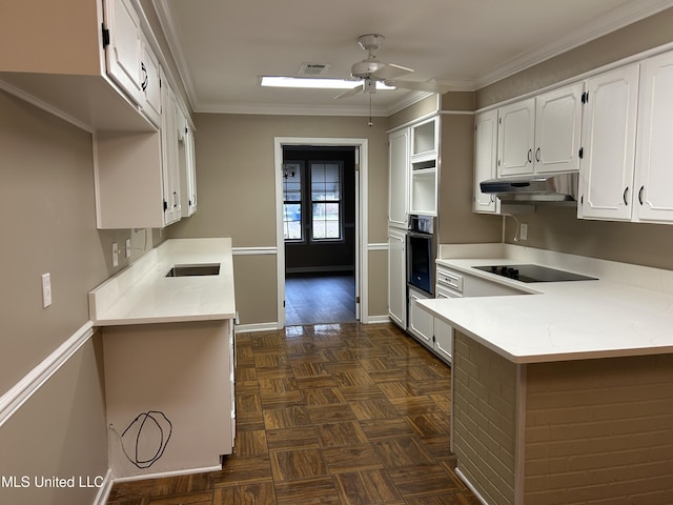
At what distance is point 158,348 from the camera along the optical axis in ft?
8.12

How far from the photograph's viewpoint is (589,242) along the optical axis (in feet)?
10.9

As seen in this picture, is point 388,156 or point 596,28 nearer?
point 596,28

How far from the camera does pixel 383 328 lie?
5438 millimetres

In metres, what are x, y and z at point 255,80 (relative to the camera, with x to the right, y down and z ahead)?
(-0.68, -1.44, 4.16)

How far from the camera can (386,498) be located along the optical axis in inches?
93.5

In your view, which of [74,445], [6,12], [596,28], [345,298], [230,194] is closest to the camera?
[6,12]

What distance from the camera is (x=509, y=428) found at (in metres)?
1.98

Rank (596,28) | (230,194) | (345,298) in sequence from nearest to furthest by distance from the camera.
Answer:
(596,28) < (230,194) < (345,298)

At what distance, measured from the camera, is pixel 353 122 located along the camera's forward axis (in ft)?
17.9

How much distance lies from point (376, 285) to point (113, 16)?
14.6 feet

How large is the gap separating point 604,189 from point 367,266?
10.1 ft

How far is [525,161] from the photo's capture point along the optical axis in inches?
141

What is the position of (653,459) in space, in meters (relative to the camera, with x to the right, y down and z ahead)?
(1.28, 0.84, 2.00)

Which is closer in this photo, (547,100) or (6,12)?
(6,12)

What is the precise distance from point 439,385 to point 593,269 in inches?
54.4

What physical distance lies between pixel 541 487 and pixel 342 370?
2334 mm

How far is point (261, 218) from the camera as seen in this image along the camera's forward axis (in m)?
5.33

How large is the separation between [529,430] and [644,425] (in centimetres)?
50

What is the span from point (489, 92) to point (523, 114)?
605 mm

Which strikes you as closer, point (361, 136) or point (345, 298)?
point (361, 136)

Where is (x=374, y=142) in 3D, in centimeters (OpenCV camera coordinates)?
(43, -123, 553)

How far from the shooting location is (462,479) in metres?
2.50
